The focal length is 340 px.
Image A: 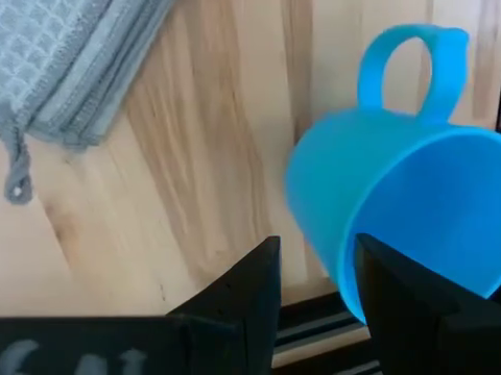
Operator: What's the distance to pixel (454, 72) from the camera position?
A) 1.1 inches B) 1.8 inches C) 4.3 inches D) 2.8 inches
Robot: C) 4.3 inches
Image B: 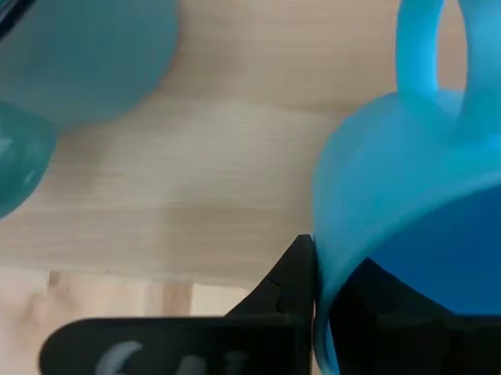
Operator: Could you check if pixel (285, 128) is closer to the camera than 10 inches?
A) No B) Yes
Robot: B) Yes
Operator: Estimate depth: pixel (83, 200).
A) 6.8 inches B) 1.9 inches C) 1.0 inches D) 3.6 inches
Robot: A) 6.8 inches
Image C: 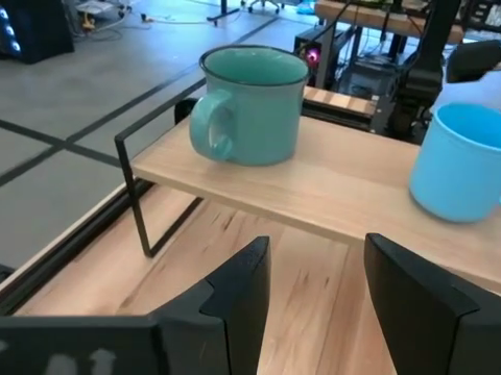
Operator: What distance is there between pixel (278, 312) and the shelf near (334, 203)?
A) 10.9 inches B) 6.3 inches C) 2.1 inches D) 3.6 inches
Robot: B) 6.3 inches
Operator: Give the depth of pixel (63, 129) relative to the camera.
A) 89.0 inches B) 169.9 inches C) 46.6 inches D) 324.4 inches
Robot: A) 89.0 inches
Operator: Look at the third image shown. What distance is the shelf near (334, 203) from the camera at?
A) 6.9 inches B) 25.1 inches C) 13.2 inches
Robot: C) 13.2 inches
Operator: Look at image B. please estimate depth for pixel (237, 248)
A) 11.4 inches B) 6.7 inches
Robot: B) 6.7 inches
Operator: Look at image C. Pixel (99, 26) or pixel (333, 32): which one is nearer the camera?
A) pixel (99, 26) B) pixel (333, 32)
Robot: B) pixel (333, 32)
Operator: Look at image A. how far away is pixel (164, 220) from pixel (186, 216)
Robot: 0.5 inches
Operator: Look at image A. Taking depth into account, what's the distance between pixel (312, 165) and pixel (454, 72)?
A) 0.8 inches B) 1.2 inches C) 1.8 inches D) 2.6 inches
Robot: D) 2.6 inches
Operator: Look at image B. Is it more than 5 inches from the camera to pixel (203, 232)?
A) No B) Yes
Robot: B) Yes
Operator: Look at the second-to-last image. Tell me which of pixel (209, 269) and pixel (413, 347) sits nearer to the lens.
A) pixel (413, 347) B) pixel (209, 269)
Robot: A) pixel (413, 347)
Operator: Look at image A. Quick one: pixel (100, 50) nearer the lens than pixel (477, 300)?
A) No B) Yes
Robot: A) No
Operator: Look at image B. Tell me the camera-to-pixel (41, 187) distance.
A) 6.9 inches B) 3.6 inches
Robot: A) 6.9 inches
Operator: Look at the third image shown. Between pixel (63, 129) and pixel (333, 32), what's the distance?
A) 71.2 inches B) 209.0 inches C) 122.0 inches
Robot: A) 71.2 inches
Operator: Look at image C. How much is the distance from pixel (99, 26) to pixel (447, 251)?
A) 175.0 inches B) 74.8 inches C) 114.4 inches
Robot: A) 175.0 inches
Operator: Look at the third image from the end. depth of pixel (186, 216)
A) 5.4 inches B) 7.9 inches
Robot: B) 7.9 inches
